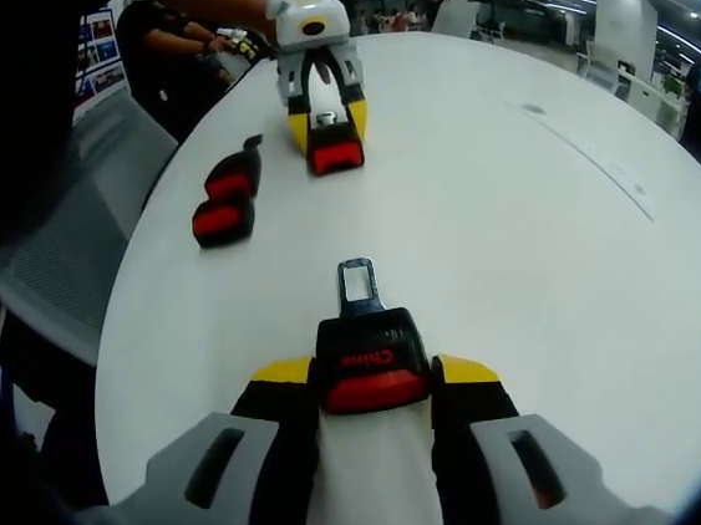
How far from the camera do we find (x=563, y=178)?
0.647 feet

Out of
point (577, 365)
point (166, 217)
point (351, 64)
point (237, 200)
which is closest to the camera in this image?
point (577, 365)

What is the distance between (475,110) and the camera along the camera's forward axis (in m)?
0.315

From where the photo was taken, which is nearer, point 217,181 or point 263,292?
point 263,292

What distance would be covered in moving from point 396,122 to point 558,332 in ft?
1.007

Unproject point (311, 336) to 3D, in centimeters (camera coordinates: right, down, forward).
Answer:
(-2.3, 4.4, 15.2)

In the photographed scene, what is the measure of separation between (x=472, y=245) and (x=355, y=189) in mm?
115

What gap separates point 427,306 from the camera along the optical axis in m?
0.151

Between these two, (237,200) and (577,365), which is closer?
(577,365)

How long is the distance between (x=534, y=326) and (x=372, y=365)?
0.102 meters

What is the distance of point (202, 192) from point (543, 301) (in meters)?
0.367

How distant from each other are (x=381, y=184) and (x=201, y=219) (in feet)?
0.534

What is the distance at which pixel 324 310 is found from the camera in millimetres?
162

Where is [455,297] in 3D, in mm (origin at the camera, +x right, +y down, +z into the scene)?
(63, 22, 150)

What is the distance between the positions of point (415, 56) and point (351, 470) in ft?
3.016

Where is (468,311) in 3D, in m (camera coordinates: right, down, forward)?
(0.069, 0.030, 0.143)

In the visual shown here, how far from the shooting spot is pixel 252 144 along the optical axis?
343 mm

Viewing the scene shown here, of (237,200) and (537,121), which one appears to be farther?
(537,121)

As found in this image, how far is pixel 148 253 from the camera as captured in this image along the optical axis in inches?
9.32

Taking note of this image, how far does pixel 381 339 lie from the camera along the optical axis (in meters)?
0.115

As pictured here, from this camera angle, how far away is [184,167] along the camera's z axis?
1.188ft

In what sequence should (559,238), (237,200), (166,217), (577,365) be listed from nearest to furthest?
(577,365), (559,238), (237,200), (166,217)

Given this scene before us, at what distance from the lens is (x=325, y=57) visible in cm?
23.2
